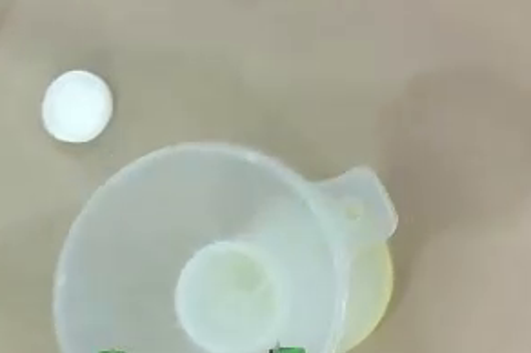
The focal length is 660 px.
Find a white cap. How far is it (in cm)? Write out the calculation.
Position in the image: (75, 104)
Edges: (77, 70), (77, 142)
Span in pixels = 142 - 70 = 72 px
Real span ≈ 5.4 cm
Depth = focal length × real span / span in pixels = 660 × 5.4 / 72 = 49.5 cm
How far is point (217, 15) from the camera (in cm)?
44.1
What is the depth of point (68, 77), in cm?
47.5
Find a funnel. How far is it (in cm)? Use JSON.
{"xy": [210, 259], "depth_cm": 26.1}
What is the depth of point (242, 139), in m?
0.432
